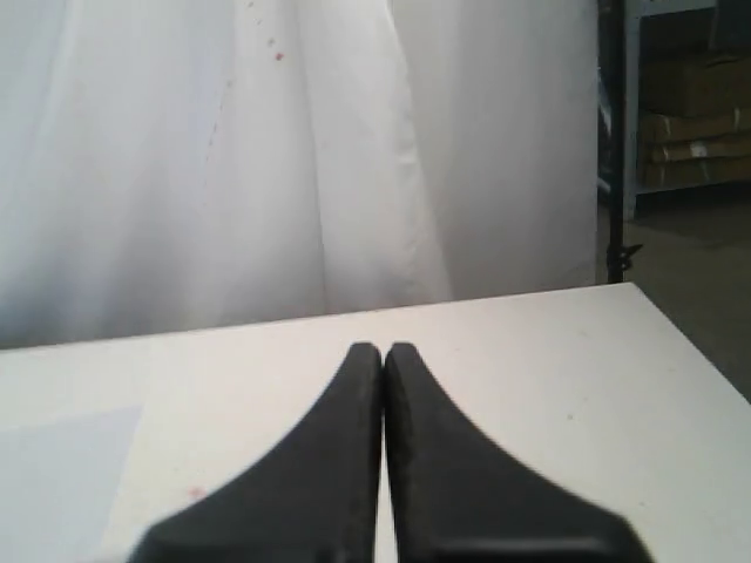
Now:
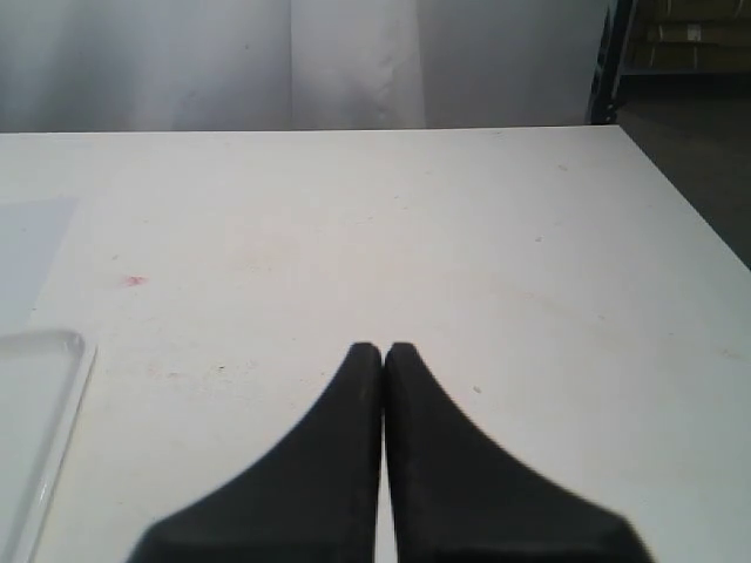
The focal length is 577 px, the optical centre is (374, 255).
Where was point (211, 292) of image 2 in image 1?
hidden
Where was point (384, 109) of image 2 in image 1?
[411, 283]
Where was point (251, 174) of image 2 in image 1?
[296, 372]
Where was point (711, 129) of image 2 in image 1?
[737, 236]
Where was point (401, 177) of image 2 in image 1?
[435, 361]
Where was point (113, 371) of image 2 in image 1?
out of view
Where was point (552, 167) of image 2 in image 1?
[576, 334]
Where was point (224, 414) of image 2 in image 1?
out of view
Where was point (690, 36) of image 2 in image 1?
[695, 153]
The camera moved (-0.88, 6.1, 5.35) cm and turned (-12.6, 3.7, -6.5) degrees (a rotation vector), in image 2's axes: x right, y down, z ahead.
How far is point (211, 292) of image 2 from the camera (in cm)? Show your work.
Same point in image 1: hidden, so can't triangulate
Depth by eye ≈ 44.6 cm
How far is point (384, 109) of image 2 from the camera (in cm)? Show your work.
Same point in image 1: (411, 283)
Lens distortion: small
Without the rotation = (411, 283) rotated by (12.6, -3.7, 6.5) degrees = (378, 157)
Shift in y = 157 - 109 = 48 px
Pixels from centre = 157 - 255 = -98 px
Depth = (focal length × move down - pixels from centre × move ahead) / shift = (577 × 6.1 - (-98) × 5.35) / 48 = (3519.7 - (-524.3)) / 48 = 4044 / 48 = 84.2 cm
